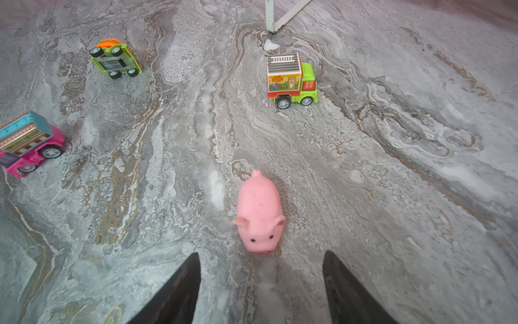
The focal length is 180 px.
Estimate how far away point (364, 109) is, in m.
0.17
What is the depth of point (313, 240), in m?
0.13
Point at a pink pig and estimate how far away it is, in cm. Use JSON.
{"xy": [259, 220], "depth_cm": 11.5}
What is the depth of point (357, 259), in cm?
12.3
